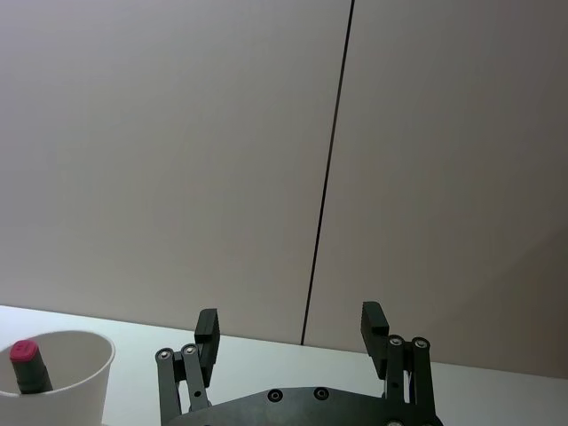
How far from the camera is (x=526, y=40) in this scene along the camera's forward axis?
0.44 metres

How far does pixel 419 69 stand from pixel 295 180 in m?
0.22

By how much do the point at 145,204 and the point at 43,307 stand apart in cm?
24.6

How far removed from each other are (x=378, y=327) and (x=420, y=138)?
1.269 ft

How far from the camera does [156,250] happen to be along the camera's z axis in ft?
1.73

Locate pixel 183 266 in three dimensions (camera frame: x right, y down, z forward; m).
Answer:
(-0.149, 0.081, 0.530)

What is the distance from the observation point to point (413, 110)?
466 mm

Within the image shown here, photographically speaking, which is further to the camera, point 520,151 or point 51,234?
point 51,234

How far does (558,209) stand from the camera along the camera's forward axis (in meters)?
0.48

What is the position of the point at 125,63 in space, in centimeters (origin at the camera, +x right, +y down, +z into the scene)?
(-21.2, -20.4, 47.1)

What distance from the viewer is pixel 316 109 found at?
47.3cm

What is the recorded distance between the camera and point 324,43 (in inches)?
17.94

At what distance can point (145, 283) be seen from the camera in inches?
21.22

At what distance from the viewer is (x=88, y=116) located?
0.49 metres

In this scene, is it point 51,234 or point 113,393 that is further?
point 51,234

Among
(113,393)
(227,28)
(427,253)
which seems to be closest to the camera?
(113,393)

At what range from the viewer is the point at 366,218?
0.50m

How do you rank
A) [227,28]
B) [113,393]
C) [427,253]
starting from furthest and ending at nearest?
[427,253] > [227,28] > [113,393]

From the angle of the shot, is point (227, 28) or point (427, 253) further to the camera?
point (427, 253)

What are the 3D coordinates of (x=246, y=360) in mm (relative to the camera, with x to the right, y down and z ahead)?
(-50, 208, 492)

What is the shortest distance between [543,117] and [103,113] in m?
0.60

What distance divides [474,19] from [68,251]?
655mm

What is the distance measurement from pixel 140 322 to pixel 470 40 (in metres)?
0.62
